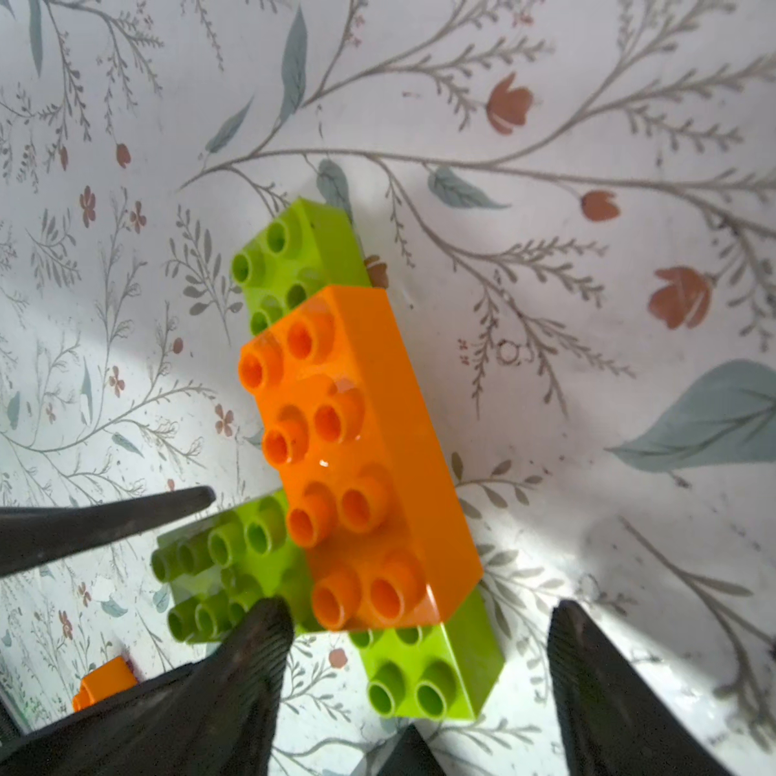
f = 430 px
Q1. sideways offset the orange brick near column 374, row 518 vs gripper
No need to be exact.
A1. Left by 1 cm.

Q2. up or down, gripper frame, gripper line to the orange brick near column 374, row 518, how far
No need to be exact.
A2. Up by 3 cm.

